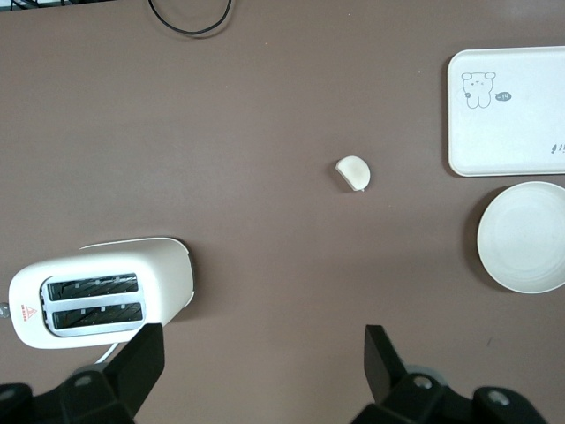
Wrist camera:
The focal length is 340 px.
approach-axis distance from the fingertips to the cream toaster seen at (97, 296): 33.1 cm
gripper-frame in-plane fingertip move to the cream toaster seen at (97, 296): left: 26.8 cm / down: 8.6 cm
